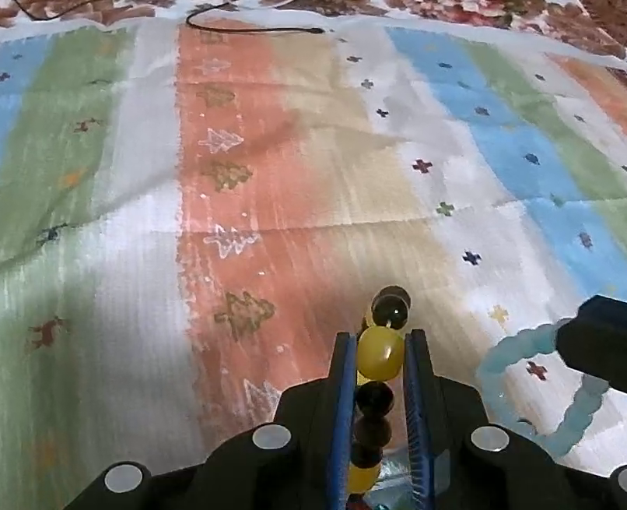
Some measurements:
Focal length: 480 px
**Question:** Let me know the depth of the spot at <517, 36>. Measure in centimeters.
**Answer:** 78

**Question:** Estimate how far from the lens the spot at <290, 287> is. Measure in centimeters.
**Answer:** 35

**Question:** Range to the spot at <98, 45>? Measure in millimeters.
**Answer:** 539

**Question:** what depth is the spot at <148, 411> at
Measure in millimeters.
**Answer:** 268

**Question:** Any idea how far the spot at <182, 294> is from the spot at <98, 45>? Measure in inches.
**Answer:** 16

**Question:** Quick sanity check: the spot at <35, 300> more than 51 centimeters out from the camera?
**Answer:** no

